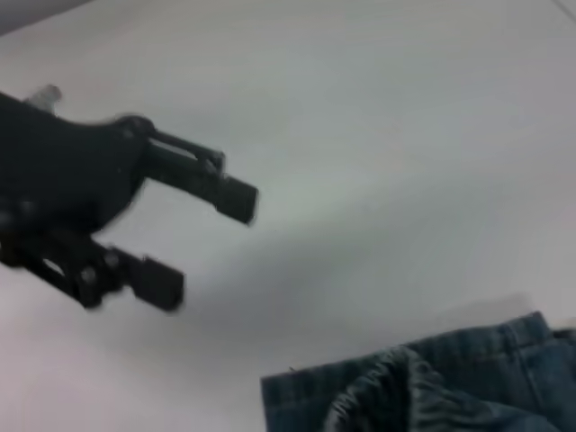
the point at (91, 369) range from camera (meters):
0.35
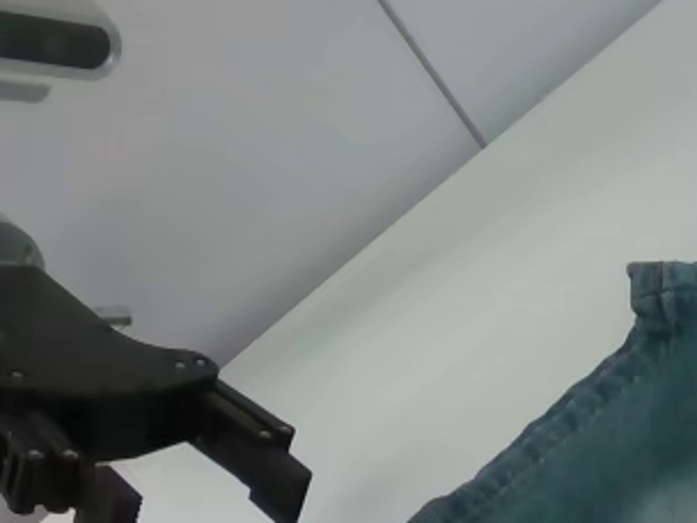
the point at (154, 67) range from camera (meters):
0.84
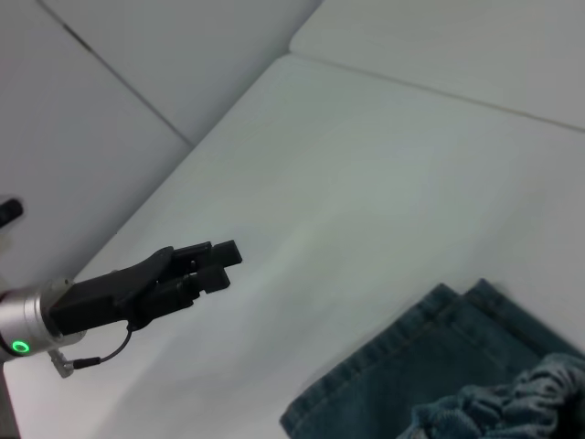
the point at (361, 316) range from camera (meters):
0.47
